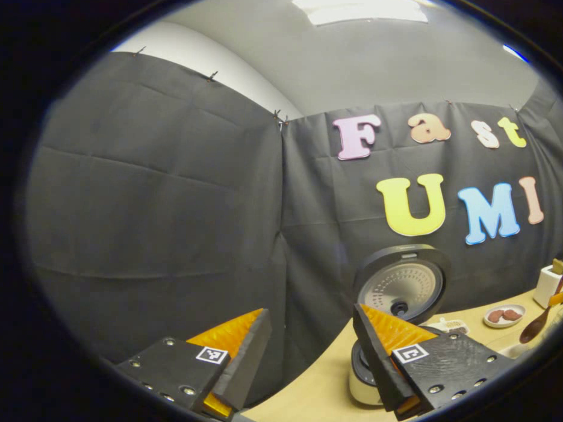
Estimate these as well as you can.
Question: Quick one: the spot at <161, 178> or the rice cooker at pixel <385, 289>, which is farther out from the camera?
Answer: the spot at <161, 178>

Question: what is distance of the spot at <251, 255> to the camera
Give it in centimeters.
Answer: around 89.2 centimetres

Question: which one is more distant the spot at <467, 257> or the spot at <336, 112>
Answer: the spot at <336, 112>

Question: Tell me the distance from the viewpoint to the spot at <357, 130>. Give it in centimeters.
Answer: around 102.6 centimetres

